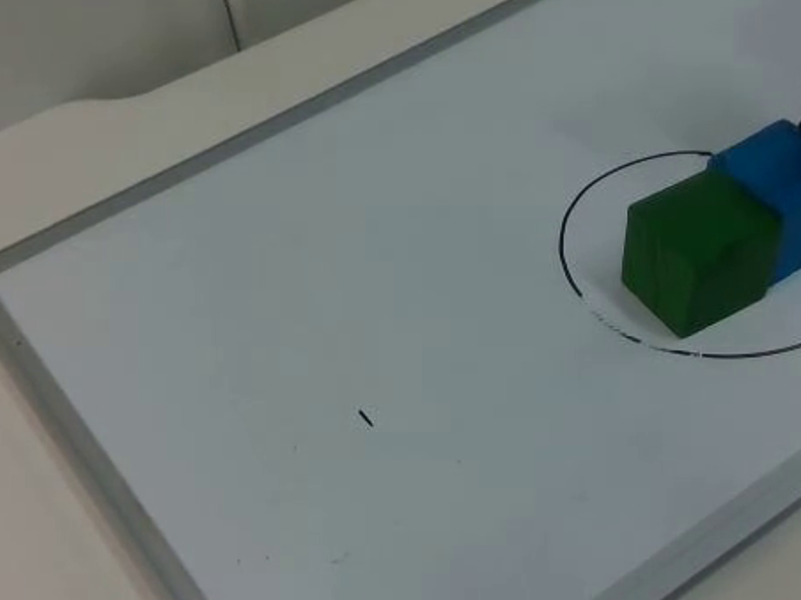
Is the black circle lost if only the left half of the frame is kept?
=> yes
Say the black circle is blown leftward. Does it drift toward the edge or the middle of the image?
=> the middle
